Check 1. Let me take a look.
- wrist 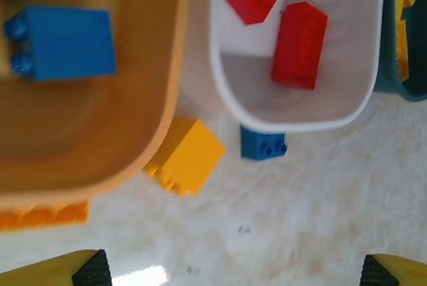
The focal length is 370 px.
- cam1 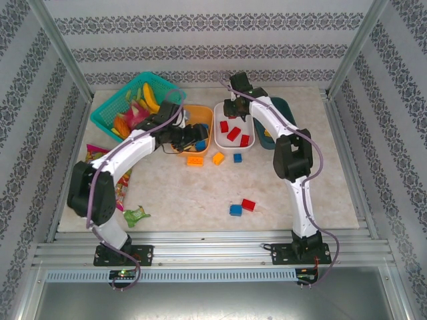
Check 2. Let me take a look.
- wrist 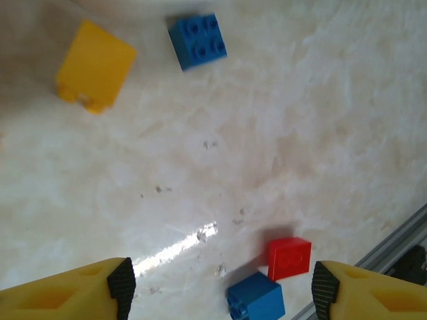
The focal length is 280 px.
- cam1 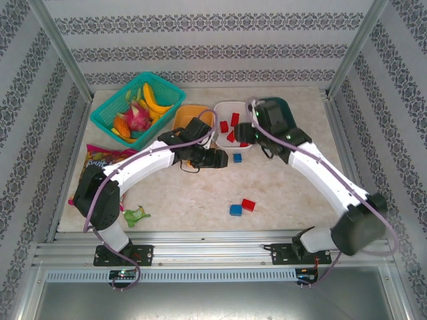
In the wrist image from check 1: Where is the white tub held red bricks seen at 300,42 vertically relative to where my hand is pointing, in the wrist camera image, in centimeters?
0.9 cm up
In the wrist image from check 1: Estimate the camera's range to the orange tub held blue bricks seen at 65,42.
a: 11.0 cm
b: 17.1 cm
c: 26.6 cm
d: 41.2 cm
b
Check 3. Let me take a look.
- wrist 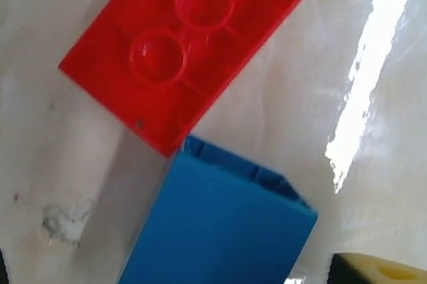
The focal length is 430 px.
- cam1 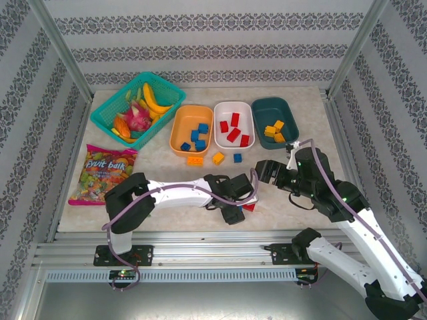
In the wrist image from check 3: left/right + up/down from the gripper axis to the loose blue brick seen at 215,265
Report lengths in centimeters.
1.0 cm to the right / 0.5 cm up
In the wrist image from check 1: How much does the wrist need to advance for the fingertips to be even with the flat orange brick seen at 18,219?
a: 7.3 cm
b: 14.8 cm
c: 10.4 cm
a
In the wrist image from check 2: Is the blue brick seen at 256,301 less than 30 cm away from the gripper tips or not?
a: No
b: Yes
b
